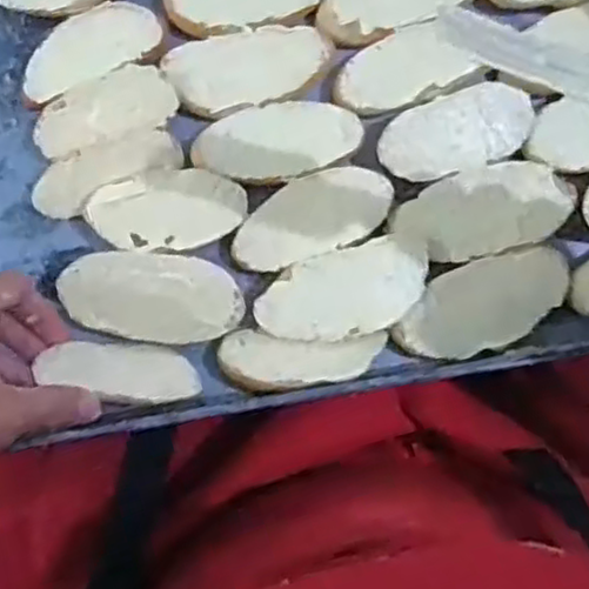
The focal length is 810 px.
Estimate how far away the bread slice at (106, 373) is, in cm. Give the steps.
Opposite edges: (31, 369), (200, 381)
Actual size ≈ 8.5 cm
Apparent size = √((200 - 31)² + (381 - 369)²) = 169 px
Distance from the camera = focal length × actual size / apparent size = 810 × 8.5 / 169 = 40.7 cm
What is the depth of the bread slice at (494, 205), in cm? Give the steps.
Opposite edges: (390, 232), (573, 186)
Actual size ≈ 9.8 cm
Apparent size = √((573 - 390)² + (232 - 186)²) = 189 px
Distance from the camera = focal length × actual size / apparent size = 810 × 9.8 / 189 = 42.0 cm
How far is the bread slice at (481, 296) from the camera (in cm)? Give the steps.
Opposite edges: (392, 338), (569, 278)
Actual size ≈ 9.5 cm
Apparent size = √((569 - 392)² + (338 - 278)²) = 187 px
Distance from the camera = focal length × actual size / apparent size = 810 × 9.5 / 187 = 41.1 cm
